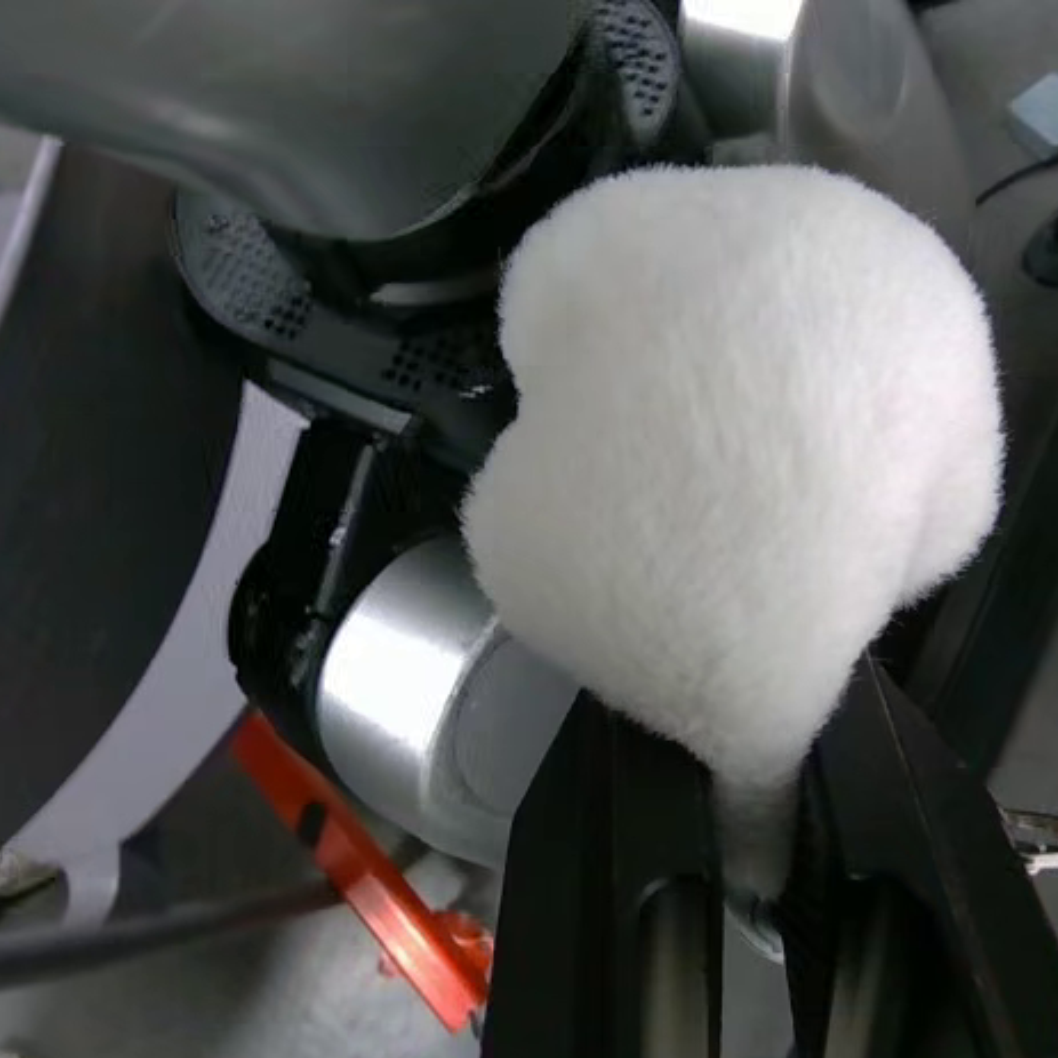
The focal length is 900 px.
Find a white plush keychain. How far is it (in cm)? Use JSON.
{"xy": [732, 460], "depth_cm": 5.9}
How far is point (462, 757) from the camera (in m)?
0.243
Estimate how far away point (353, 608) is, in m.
0.243
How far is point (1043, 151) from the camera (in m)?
0.866
